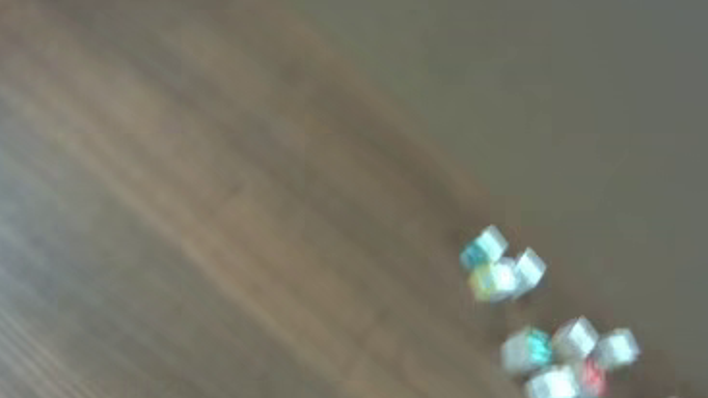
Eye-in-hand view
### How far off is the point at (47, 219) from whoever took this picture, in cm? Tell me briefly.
Along the camera's viewing axis, the point at (47, 219) is 40.8 cm out.

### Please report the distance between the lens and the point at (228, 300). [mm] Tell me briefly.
The point at (228, 300) sits 460 mm from the camera.

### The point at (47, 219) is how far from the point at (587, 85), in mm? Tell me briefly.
The distance separating the point at (587, 85) and the point at (47, 219) is roughly 542 mm.

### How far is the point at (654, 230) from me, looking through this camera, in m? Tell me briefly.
The estimated depth of the point at (654, 230) from the camera is 0.740 m.

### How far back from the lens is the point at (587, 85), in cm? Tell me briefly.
The z-distance from the camera to the point at (587, 85) is 68.1 cm.

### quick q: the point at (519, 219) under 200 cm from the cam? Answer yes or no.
Yes

